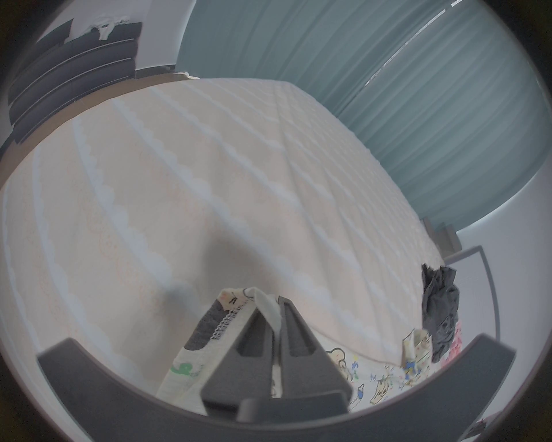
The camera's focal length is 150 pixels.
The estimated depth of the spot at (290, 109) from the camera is 38.1 cm.
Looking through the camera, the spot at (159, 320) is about 7.8 cm away.
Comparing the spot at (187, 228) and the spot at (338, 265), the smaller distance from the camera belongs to the spot at (187, 228).
